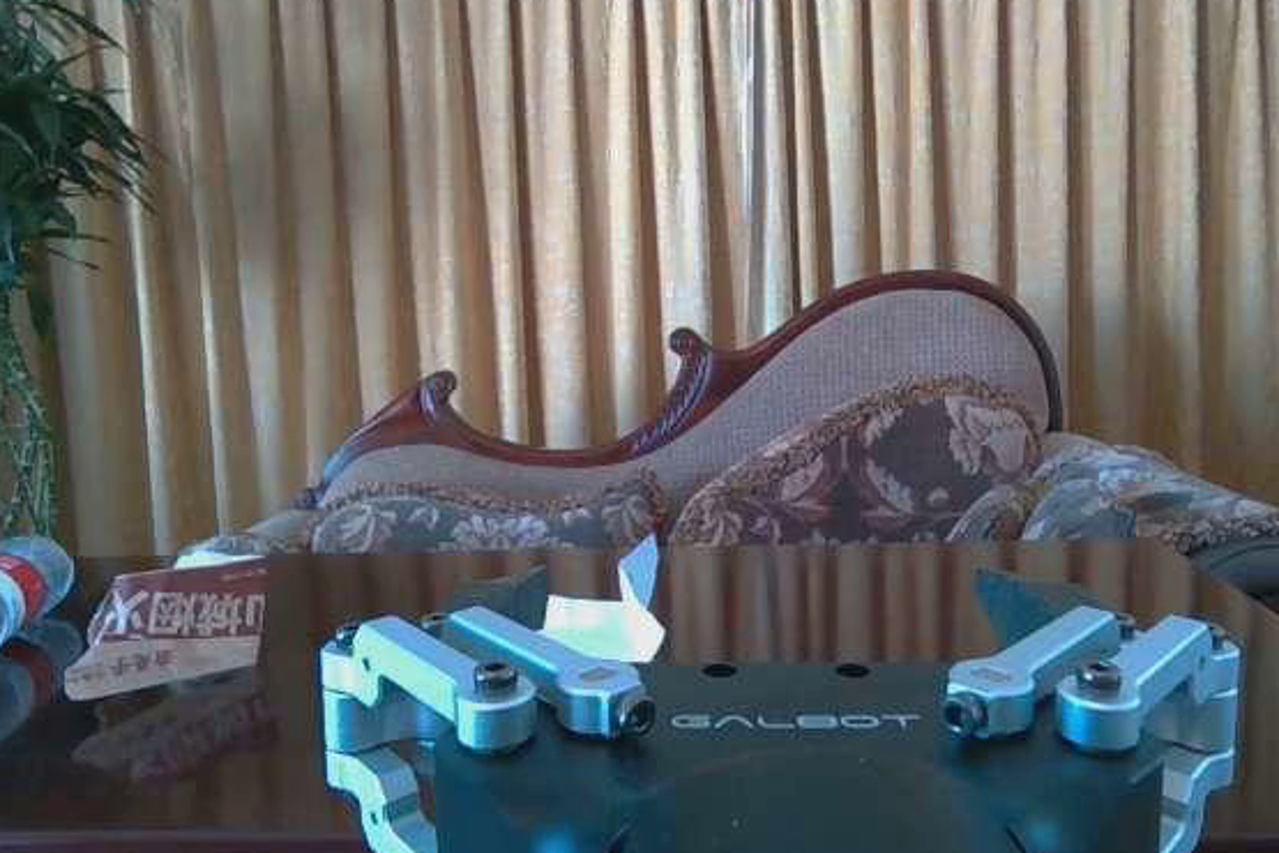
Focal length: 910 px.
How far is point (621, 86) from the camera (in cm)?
247.4
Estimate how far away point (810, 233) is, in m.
2.507
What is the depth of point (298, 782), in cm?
44.1
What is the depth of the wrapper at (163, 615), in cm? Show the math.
Real size ≈ 7.1 cm
Edges: (156, 570), (175, 684)
Apparent size = √((175 − 156)² + (684 − 570)²) = 116 px
Distance = focal length × real size / apparent size = 910 × 7.1 / 116 = 55.7 cm
